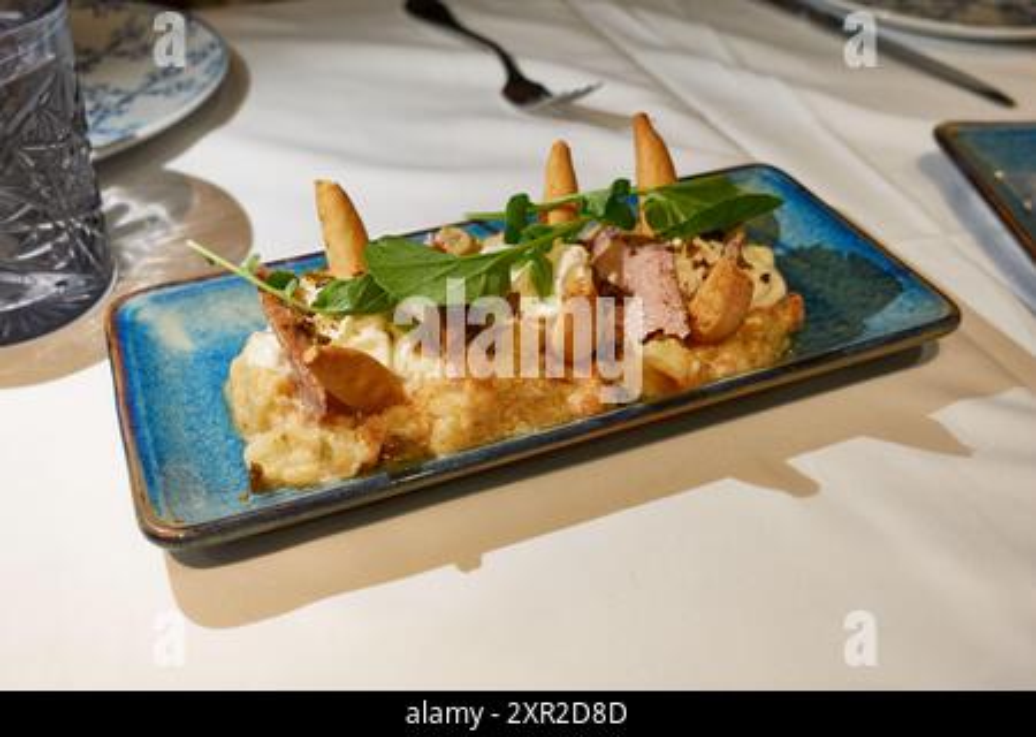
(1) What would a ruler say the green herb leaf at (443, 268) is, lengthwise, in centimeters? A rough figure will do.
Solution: 6 centimeters
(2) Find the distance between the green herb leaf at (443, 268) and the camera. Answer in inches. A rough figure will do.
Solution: 19 inches
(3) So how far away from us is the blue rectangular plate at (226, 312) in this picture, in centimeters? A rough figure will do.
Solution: 54 centimeters
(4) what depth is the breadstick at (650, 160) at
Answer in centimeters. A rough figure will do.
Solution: 56 centimeters
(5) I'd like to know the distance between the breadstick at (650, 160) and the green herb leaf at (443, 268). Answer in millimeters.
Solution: 103 millimeters
